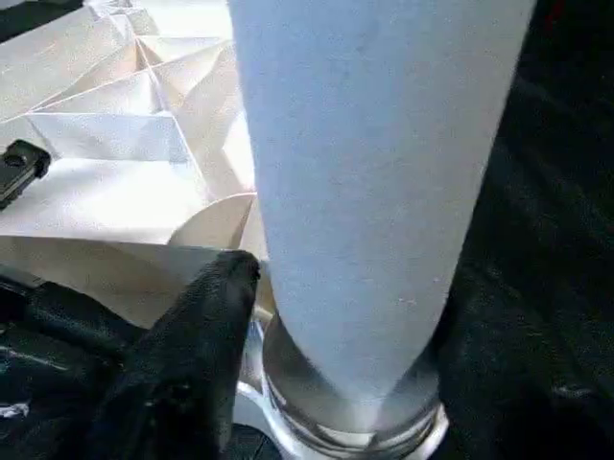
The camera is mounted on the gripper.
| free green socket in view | False. |
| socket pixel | (355,422) |
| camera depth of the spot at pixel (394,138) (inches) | 2 |
